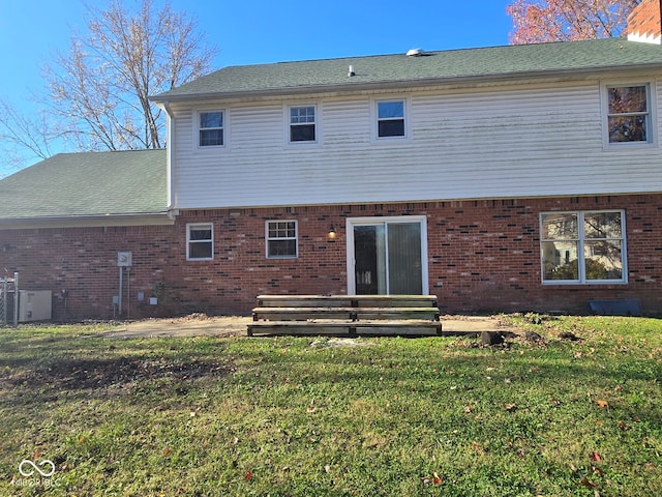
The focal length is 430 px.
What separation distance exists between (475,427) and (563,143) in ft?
28.5

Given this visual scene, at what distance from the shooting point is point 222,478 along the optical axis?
3082mm

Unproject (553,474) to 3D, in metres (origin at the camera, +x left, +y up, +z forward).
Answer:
(-1.57, -1.60, 3.05)

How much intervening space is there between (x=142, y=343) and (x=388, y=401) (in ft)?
15.9

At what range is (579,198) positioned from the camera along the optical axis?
1029 cm

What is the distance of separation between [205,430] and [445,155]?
8648 mm

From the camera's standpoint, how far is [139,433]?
3793 millimetres

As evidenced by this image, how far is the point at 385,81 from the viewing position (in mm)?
10258

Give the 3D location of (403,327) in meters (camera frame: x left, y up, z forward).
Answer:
(-1.25, -1.36, 7.41)

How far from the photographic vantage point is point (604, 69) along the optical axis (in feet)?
31.8

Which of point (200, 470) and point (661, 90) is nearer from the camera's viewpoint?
point (200, 470)

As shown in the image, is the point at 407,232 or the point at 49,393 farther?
the point at 407,232

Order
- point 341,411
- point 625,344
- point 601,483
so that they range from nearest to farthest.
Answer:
point 601,483 < point 341,411 < point 625,344

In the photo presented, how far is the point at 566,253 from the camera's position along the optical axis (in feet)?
34.2

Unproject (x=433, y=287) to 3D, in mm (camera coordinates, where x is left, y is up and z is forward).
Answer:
(-2520, -950, 10562)

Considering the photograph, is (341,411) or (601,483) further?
(341,411)

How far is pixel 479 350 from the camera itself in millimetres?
6273

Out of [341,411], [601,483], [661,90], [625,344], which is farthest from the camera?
[661,90]

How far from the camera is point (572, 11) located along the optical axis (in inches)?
855

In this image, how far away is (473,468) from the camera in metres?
3.13

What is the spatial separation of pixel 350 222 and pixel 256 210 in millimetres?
2425

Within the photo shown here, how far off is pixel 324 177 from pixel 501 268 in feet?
15.9

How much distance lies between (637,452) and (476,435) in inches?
45.8
